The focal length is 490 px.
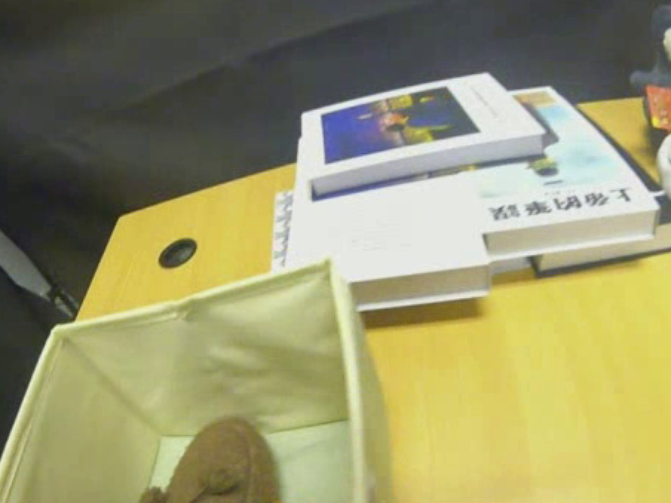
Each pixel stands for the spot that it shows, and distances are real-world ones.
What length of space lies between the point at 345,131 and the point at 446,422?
13.20 inches

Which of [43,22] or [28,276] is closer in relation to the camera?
[43,22]

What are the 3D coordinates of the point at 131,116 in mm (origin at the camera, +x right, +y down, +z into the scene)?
(-295, -252, 689)

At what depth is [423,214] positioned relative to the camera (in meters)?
0.41

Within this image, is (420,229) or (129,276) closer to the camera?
(420,229)

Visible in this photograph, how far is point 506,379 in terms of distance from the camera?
342 millimetres

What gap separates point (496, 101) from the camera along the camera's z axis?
0.48m

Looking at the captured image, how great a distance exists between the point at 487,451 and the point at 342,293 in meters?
0.18

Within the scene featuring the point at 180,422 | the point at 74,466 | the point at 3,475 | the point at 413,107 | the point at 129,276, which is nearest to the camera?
the point at 3,475

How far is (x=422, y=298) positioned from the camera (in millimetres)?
375

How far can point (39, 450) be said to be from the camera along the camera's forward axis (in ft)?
0.70

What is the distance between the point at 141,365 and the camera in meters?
0.29

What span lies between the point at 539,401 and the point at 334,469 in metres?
0.16

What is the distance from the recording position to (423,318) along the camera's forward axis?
1.320 feet

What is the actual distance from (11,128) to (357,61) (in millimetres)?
567

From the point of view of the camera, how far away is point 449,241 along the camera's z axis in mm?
373

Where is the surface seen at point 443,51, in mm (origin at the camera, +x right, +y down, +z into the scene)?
(188, -334, 658)
